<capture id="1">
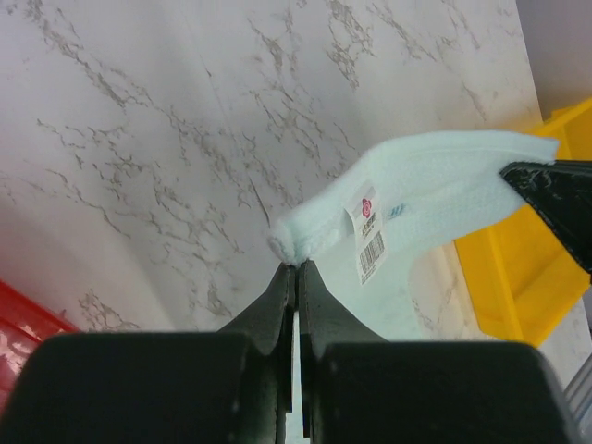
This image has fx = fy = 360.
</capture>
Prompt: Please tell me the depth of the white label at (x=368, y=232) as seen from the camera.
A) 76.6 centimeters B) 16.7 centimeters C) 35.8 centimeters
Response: B) 16.7 centimeters

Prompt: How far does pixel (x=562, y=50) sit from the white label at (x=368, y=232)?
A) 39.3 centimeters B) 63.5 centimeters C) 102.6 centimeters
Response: B) 63.5 centimeters

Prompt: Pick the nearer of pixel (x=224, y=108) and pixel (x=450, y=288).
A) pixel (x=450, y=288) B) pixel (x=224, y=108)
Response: B) pixel (x=224, y=108)

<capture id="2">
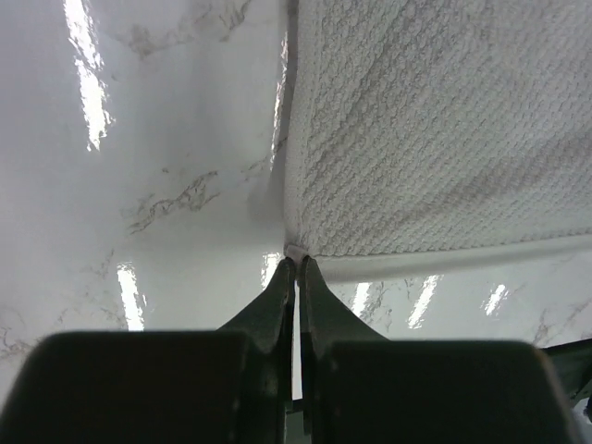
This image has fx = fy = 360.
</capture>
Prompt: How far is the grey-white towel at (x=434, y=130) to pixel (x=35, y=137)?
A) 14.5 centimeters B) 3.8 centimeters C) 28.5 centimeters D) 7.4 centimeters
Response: A) 14.5 centimeters

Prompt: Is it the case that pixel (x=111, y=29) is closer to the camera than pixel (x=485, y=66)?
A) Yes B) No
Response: A) Yes

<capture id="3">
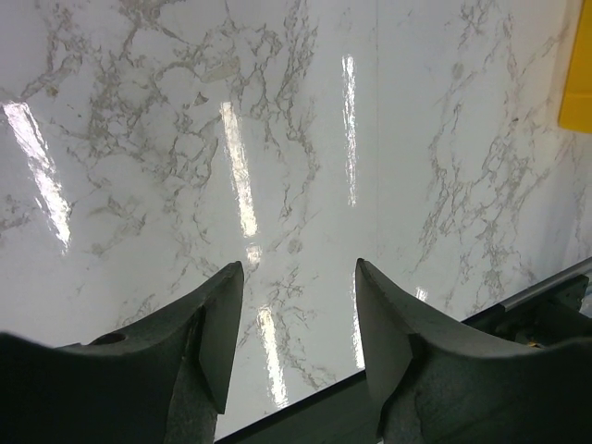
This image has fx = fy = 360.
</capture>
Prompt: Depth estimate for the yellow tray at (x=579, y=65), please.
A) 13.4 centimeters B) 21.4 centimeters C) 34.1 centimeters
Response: C) 34.1 centimeters

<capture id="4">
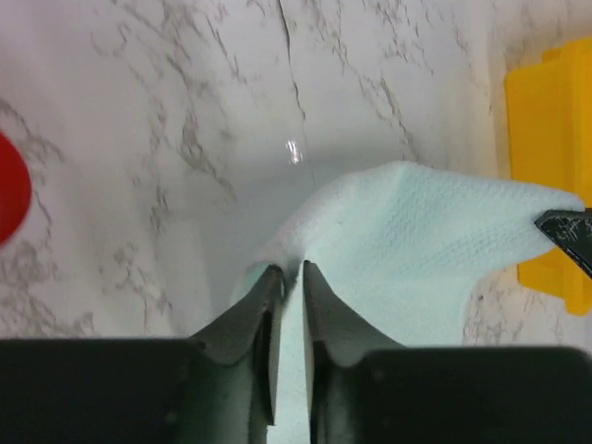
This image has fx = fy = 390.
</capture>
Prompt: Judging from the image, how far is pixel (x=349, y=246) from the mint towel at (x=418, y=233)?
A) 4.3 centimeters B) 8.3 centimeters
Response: A) 4.3 centimeters

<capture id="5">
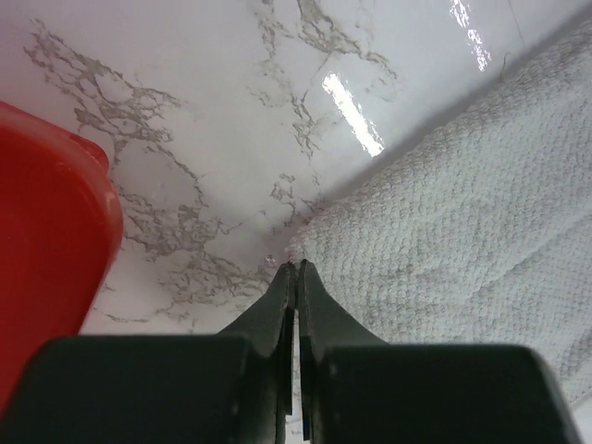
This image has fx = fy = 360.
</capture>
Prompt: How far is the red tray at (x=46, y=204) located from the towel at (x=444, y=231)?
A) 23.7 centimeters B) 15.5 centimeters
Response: B) 15.5 centimeters

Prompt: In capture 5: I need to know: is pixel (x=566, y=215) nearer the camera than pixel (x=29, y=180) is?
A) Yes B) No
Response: B) No

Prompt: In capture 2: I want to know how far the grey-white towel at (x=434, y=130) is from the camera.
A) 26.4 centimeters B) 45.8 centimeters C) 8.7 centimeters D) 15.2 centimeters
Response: D) 15.2 centimeters

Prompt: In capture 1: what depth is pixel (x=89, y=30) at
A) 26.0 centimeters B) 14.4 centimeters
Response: A) 26.0 centimeters

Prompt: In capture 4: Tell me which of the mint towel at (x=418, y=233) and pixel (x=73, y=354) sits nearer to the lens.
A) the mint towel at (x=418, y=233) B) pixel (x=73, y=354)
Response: B) pixel (x=73, y=354)

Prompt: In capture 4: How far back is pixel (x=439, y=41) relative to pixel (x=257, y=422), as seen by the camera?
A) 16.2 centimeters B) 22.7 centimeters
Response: B) 22.7 centimeters

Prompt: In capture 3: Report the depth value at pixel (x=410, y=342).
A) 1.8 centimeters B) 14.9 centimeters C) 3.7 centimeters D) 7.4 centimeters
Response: D) 7.4 centimeters

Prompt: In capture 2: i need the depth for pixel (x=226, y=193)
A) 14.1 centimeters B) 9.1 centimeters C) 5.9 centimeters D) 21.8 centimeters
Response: A) 14.1 centimeters

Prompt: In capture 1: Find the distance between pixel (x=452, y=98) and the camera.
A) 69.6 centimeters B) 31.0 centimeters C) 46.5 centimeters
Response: C) 46.5 centimeters

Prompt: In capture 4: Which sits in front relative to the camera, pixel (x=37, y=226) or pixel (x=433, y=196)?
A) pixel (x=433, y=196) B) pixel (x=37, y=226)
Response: B) pixel (x=37, y=226)

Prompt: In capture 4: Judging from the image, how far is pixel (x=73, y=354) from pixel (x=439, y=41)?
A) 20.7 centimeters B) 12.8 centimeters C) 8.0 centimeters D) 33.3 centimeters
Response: D) 33.3 centimeters

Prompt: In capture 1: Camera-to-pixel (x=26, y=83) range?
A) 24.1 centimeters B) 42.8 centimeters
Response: A) 24.1 centimeters

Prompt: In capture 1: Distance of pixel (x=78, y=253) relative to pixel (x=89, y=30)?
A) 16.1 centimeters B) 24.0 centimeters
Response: A) 16.1 centimeters

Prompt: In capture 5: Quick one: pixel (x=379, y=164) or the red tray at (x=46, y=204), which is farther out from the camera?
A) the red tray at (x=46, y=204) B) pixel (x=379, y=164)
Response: B) pixel (x=379, y=164)

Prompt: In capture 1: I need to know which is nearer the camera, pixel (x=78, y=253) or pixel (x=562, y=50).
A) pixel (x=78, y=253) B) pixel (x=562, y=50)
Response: A) pixel (x=78, y=253)

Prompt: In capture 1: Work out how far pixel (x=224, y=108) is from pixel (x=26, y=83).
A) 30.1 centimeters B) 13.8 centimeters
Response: B) 13.8 centimeters

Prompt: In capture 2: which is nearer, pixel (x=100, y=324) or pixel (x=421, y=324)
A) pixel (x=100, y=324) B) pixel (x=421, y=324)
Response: A) pixel (x=100, y=324)

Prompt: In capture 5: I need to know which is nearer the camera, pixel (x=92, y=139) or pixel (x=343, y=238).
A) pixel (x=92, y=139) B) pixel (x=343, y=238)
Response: A) pixel (x=92, y=139)

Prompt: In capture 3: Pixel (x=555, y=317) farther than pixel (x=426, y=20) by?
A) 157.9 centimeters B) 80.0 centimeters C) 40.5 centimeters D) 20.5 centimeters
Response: D) 20.5 centimeters

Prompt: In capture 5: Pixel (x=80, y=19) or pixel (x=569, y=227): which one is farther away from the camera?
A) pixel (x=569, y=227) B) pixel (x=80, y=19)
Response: A) pixel (x=569, y=227)

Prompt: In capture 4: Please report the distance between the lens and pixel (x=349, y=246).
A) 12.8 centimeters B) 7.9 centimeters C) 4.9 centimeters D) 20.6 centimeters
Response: D) 20.6 centimeters

